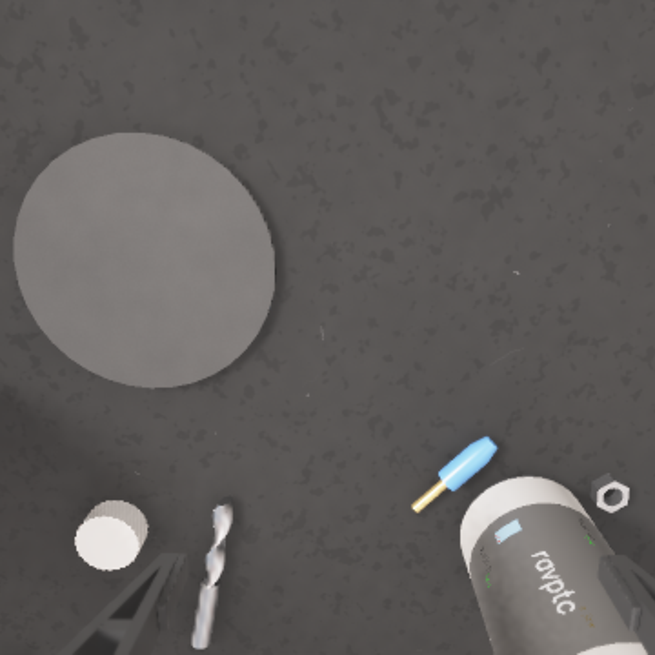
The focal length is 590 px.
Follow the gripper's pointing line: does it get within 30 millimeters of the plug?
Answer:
nope
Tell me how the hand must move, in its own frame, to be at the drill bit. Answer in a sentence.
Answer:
67 millimeters left, 82 millimeters down and 102 millimeters forward to get there.
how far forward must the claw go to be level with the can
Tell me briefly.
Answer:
52 millimeters ahead.
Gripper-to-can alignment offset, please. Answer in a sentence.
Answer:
Adjust 52 millimeters right and 43 millimeters down.
